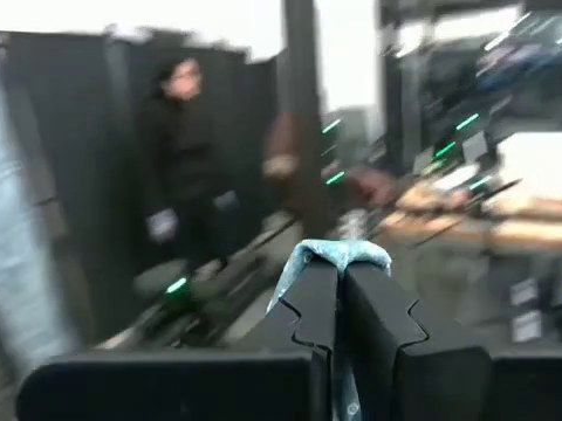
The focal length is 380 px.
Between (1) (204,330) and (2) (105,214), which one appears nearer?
(1) (204,330)

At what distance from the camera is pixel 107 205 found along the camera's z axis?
7.371 ft

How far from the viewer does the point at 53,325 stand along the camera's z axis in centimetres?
195.9

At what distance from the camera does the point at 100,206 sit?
2211 mm

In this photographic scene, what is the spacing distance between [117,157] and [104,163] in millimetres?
95

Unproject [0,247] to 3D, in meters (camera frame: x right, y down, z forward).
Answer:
(-1.230, 0.163, 1.761)

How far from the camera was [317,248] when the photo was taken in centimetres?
10.4

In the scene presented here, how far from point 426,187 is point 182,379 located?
75.97 inches

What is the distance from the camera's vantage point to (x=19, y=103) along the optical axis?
184.4cm

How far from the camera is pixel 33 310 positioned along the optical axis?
187.4 centimetres

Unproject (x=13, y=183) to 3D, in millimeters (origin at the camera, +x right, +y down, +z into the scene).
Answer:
(-1215, -126, 1818)

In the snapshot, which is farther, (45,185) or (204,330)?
(45,185)

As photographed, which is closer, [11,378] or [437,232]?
[11,378]

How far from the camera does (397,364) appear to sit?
6.2cm

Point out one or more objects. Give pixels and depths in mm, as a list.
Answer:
- teal-green cloth [329,254]: 101 mm

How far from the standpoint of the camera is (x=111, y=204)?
2269 mm

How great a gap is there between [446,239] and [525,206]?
0.376m

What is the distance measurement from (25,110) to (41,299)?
90.5 cm
